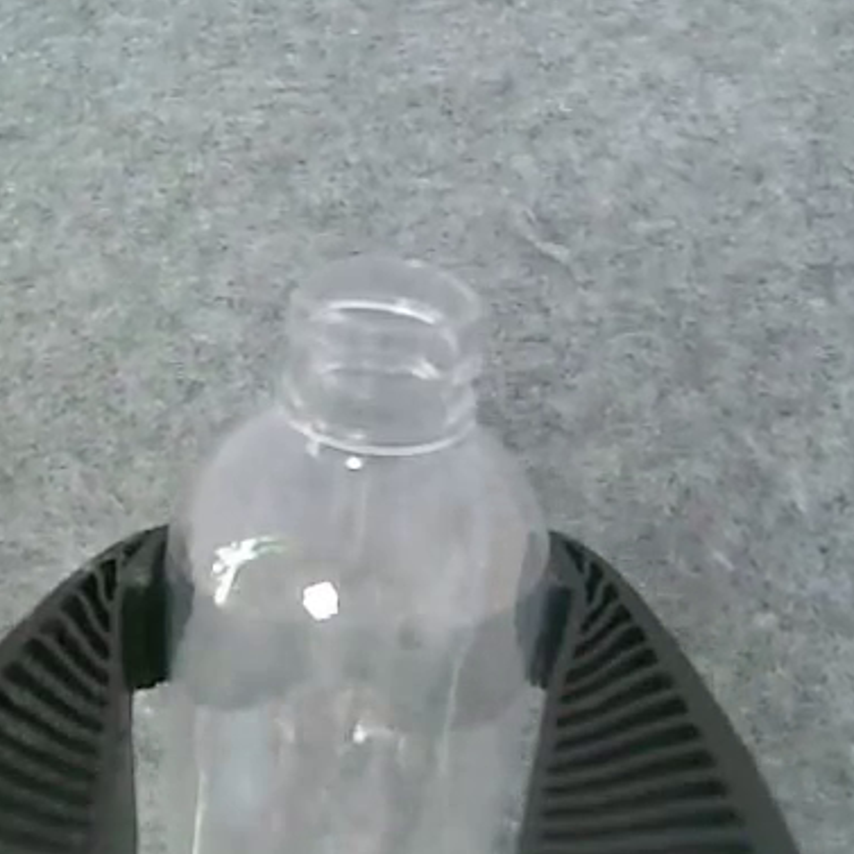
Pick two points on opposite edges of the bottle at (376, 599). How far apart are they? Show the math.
Actual size ~ 4.5 cm
Edge pixels: (171, 599), (535, 599)
Size in pixels = 535 - 171 = 364 px
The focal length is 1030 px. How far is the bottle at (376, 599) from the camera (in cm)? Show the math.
Depth = focal length * actual size / size in pixels = 1030 * 4.5 / 364 = 12.7 cm
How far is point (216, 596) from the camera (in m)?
0.13
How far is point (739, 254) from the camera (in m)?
0.28
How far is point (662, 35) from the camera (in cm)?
31.4
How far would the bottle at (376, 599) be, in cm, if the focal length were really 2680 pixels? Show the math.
Depth = focal length * actual size / size in pixels = 2680 * 4.5 / 364 = 33.1 cm
